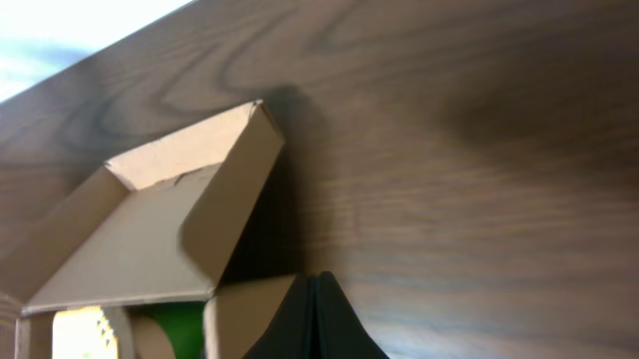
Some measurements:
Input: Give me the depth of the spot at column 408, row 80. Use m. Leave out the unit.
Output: 0.229
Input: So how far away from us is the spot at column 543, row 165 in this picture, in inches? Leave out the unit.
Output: 7.3
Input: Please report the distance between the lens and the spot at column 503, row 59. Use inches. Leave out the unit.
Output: 8.0
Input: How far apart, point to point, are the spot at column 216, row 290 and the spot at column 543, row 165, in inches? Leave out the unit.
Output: 7.7
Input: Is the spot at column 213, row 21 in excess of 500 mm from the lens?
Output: No.
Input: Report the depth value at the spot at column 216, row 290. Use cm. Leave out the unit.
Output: 16.5
